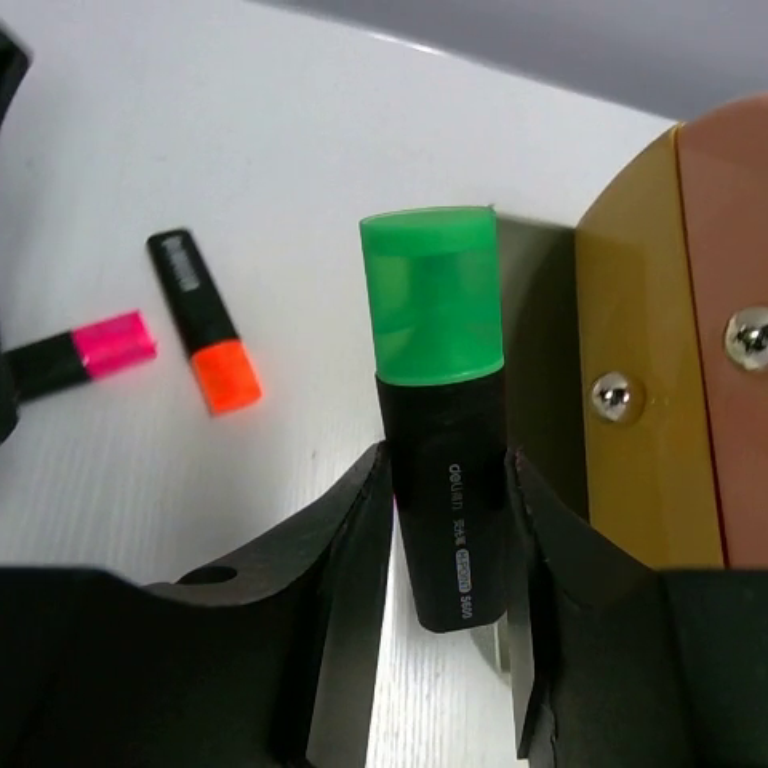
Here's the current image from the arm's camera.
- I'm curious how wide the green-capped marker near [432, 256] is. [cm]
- 2.6 centimetres
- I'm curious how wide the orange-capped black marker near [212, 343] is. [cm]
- 2.6 centimetres
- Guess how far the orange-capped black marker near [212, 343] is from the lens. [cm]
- 32.5 centimetres
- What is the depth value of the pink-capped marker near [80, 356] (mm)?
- 303 millimetres
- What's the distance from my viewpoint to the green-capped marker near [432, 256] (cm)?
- 11.9 centimetres
